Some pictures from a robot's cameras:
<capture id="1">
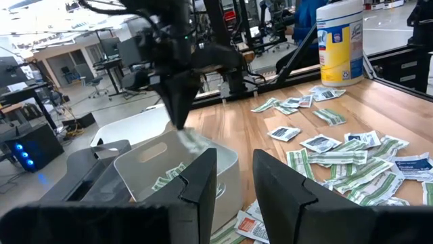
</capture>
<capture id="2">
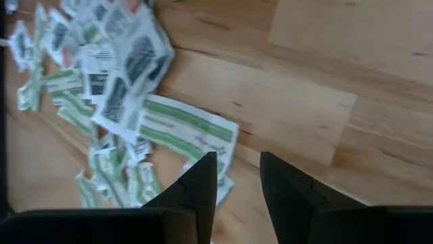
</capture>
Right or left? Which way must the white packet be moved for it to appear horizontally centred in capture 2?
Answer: right
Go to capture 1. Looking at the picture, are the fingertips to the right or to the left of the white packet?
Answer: left
